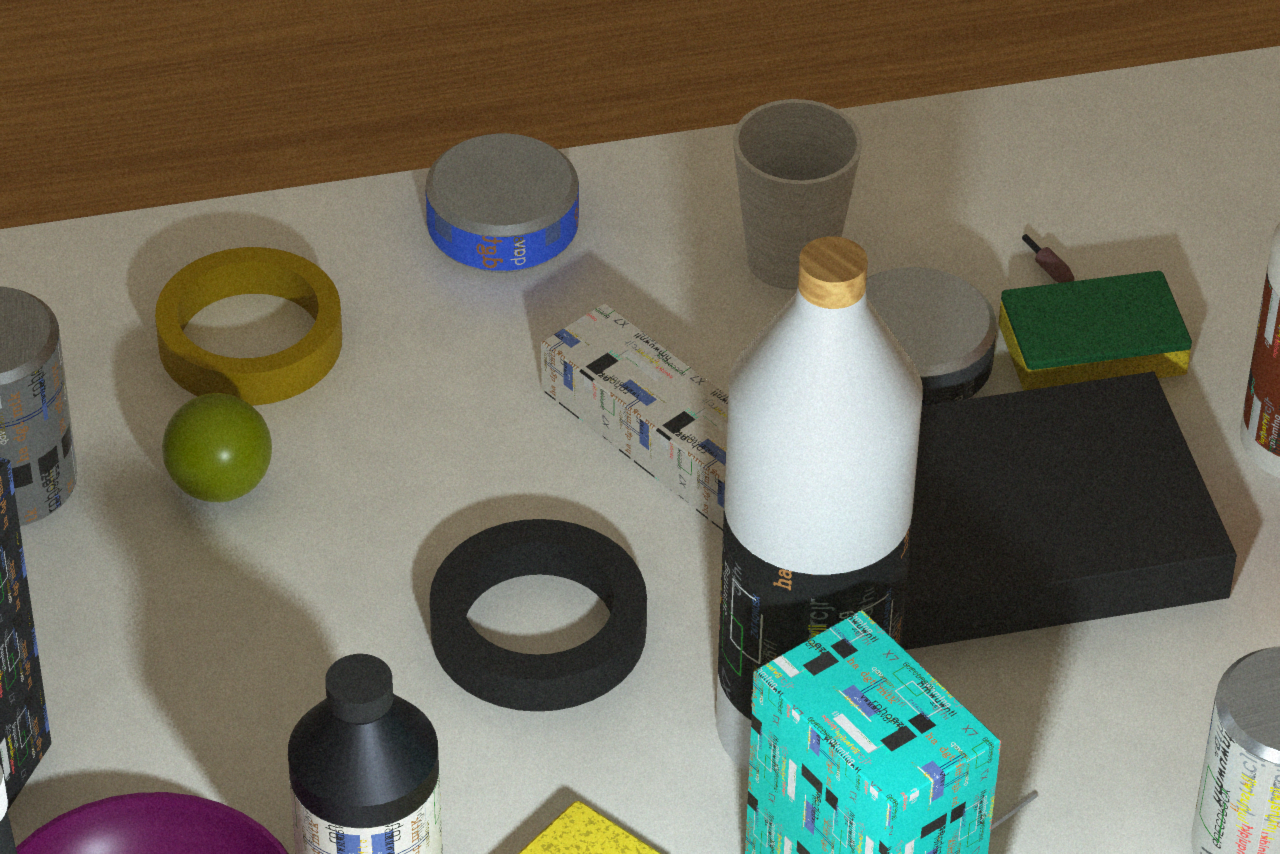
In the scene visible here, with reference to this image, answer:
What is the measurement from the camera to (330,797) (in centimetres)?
176.1

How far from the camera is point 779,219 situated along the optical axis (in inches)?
83.40

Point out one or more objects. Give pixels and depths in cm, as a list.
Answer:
- can (502, 202): 215.8 cm
- sponge (1094, 330): 210.5 cm

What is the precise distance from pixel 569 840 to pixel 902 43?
153.9cm

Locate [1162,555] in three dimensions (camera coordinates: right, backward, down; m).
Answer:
(0.264, -1.977, 0.065)

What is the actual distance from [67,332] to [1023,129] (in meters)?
0.561

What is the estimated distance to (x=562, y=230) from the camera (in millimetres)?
2165

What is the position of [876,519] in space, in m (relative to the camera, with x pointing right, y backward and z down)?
(0.108, -1.784, 0.042)

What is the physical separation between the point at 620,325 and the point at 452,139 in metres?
1.122

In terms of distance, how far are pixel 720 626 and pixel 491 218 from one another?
0.359m

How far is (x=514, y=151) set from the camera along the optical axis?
2.189 meters

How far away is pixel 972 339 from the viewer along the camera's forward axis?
208.5cm

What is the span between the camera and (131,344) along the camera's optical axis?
2126mm

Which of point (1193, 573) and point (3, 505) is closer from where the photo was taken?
point (3, 505)

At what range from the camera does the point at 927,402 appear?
2.085 m

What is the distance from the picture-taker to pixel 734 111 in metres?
3.214

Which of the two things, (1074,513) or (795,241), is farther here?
(795,241)

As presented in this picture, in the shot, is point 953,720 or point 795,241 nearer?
point 953,720
